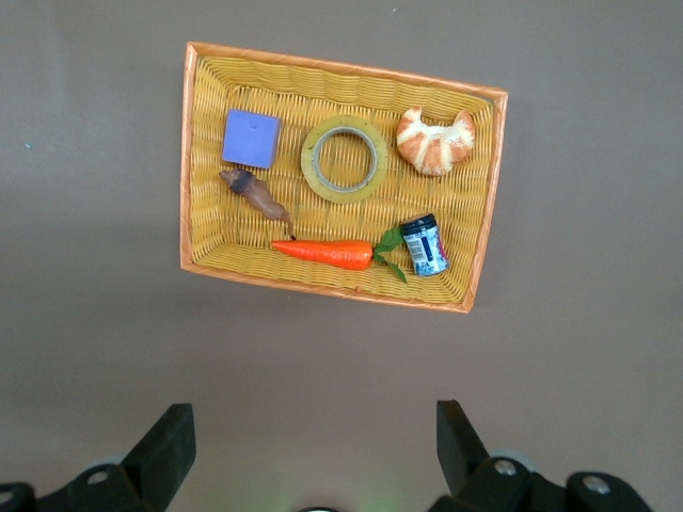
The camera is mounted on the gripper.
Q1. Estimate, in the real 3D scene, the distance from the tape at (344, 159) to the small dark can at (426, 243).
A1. Around 16.3 cm, point to point.

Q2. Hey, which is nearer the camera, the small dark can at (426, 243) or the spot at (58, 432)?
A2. It looks like the small dark can at (426, 243) is nearer.

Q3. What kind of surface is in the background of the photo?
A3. A plain, smooth grey surface

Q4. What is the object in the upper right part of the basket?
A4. A croissant, possibly a toy one

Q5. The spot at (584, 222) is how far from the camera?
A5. Approximately 58.7 cm.

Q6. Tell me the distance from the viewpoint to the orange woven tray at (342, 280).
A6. Looks like 56.5 cm.

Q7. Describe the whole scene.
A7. A yellow woven basket with an orange-brown rim sits on a plain grey surface, seen from above. It holds a blue-purple block, a roll of tape, a croissant, a carrot with green leaves, a small brown toy animal and a small container with a dark lid. Two black gripper fingers reach in from the bottom of the photo.

